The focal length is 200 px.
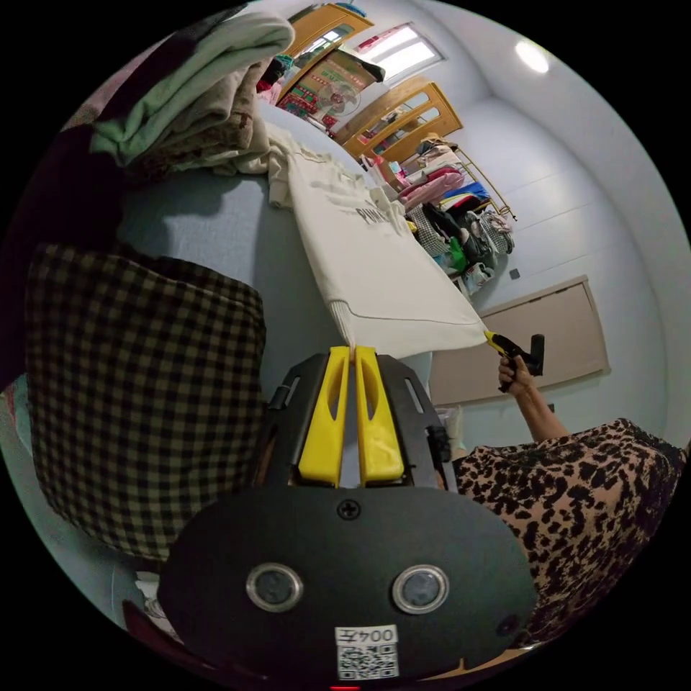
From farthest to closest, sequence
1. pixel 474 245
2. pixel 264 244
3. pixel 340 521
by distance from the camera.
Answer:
1. pixel 474 245
2. pixel 264 244
3. pixel 340 521

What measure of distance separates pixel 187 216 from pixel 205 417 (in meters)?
0.360

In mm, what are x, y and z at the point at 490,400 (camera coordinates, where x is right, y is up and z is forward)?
(1910, -646, 2281)

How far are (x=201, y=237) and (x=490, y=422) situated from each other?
125.45 inches

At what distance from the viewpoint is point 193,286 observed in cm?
19.8

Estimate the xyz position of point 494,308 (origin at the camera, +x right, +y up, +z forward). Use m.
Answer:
(1.869, 0.553, 2.152)

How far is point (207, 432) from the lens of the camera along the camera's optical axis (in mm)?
197

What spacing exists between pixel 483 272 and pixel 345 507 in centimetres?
266.1

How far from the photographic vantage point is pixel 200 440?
187 millimetres

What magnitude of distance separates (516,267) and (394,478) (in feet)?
9.879

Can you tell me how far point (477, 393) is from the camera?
2363mm

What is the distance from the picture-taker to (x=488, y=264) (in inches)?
75.48

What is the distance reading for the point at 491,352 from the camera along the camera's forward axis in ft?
7.109

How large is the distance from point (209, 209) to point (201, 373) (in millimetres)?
338

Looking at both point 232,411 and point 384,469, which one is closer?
point 384,469

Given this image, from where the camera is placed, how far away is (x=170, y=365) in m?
0.169

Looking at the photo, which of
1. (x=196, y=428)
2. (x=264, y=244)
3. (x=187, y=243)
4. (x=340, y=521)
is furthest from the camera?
(x=264, y=244)

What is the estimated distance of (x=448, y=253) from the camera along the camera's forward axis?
1.928 metres

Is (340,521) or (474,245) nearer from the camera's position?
(340,521)

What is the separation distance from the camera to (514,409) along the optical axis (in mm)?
2040

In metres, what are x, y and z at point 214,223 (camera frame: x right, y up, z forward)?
(-0.256, 0.247, 0.295)

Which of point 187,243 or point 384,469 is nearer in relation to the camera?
point 384,469

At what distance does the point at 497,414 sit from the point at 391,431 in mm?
3021
